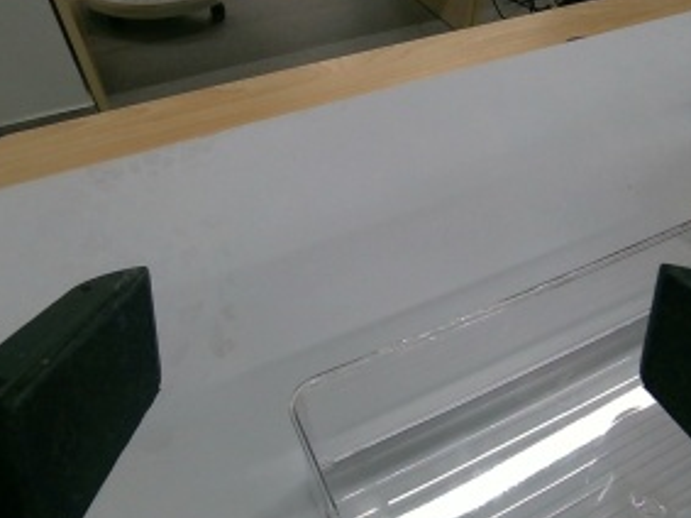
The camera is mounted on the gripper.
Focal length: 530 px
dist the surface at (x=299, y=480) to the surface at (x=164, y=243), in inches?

6.6 in

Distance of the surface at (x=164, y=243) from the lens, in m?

0.324 m

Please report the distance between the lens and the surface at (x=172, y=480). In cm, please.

23.2 cm

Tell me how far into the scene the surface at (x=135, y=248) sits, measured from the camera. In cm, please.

32.0 cm

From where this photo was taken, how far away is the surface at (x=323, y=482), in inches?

8.4 in

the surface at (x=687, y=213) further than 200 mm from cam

yes

